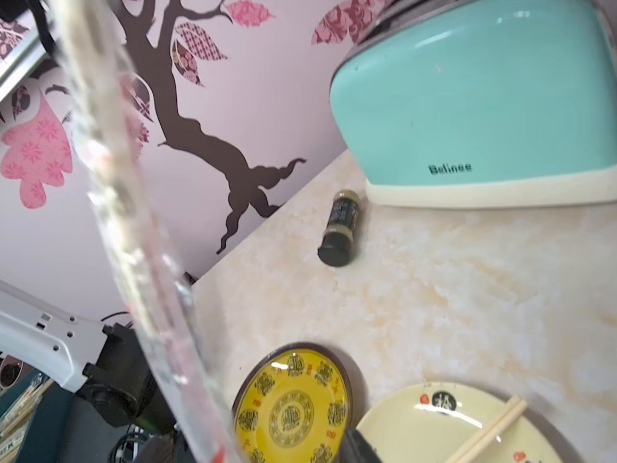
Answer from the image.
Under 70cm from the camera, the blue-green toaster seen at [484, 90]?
Yes.
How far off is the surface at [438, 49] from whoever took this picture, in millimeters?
Around 331mm.
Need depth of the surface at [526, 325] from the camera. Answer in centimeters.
Around 32.6cm.
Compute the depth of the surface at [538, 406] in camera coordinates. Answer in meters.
Around 0.284m.
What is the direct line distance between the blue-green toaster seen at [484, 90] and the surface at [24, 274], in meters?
Around 0.759m.
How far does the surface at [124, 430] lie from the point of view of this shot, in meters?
Around 0.490m.
